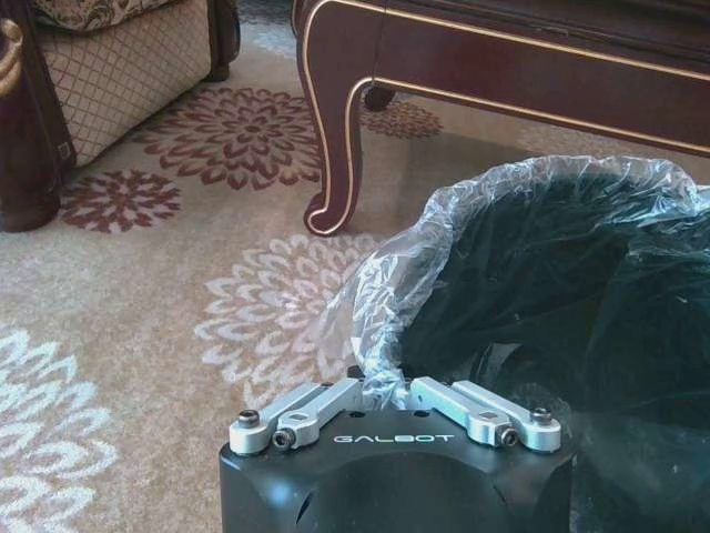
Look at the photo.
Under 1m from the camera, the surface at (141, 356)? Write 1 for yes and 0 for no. 1
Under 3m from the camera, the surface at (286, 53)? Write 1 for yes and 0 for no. 1
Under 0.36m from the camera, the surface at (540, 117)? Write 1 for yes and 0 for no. 0
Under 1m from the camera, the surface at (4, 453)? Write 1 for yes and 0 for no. 1
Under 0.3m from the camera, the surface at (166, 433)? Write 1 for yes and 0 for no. 0
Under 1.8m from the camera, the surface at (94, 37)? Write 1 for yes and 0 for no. 1
